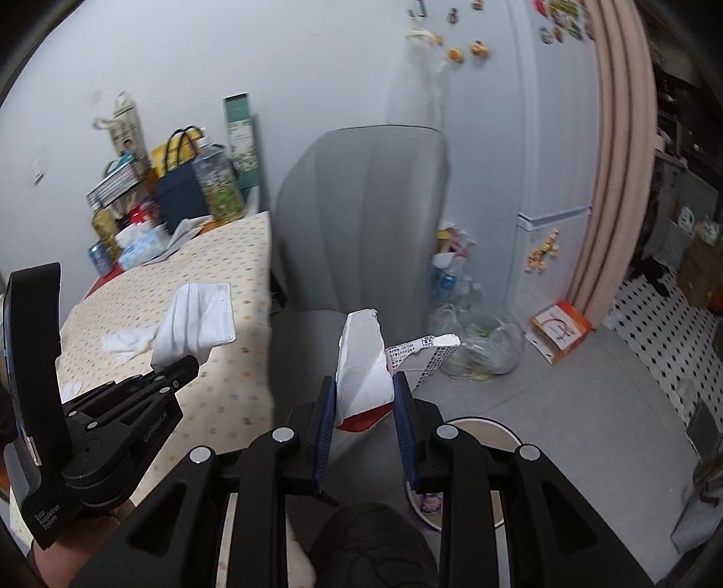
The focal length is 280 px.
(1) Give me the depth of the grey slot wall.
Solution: Not visible.
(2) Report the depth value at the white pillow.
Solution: No white pillow in this image.
